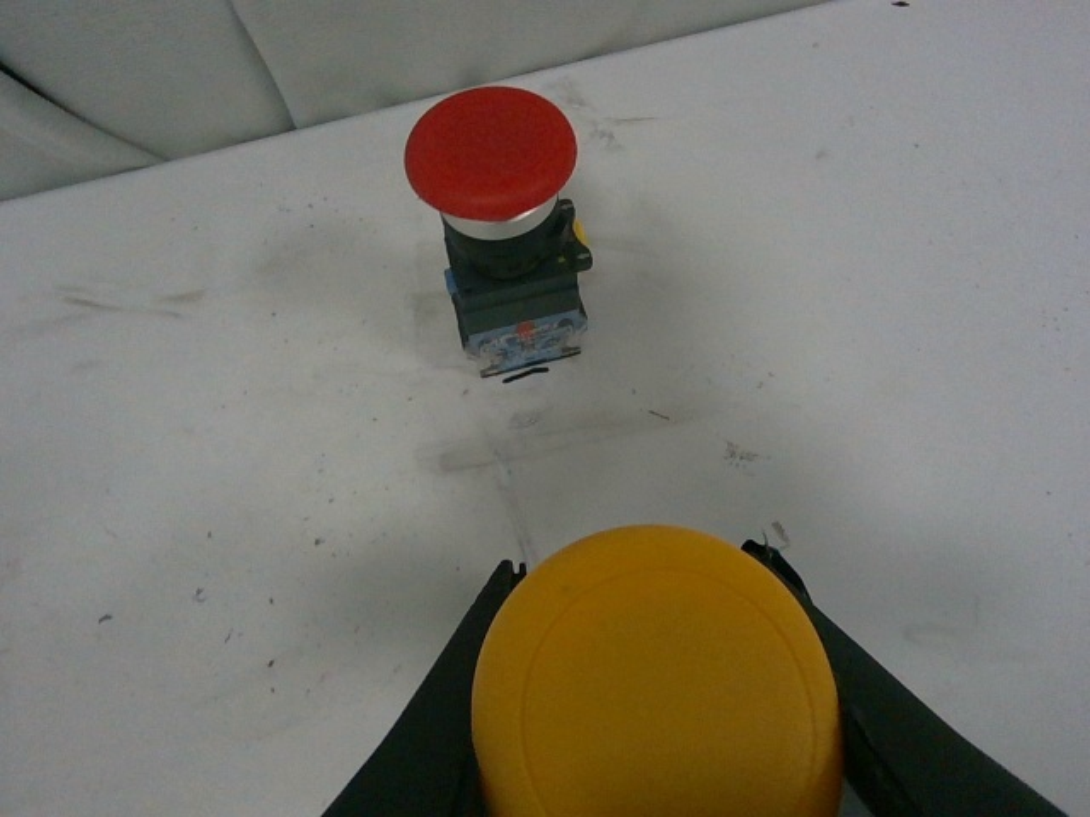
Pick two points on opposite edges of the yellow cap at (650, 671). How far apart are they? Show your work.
True size ≈ 3.6 cm
Opposite edges: (477, 671), (830, 671)
Size in pixels = 830 − 477 = 353 px
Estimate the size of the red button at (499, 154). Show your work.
True size ≈ 3.6 cm
Opposite edges: (406, 154), (574, 154)
Size in pixels = 574 − 406 = 168 px
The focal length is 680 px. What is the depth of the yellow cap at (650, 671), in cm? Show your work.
Distance = focal length × true size / size in pixels = 680 × 3.6 / 353 = 6.9 cm
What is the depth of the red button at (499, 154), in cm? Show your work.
Distance = focal length × true size / size in pixels = 680 × 3.6 / 168 = 14.6 cm
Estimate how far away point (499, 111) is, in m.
0.15
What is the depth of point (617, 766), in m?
0.06
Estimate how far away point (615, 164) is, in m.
0.24
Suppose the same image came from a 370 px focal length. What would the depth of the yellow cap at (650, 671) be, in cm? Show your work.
Distance = focal length × true size / size in pixels = 370 × 3.6 / 353 = 3.8 cm
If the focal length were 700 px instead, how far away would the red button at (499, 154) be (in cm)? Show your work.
Distance = focal length × true size / size in pixels = 700 × 3.6 / 168 = 15.0 cm
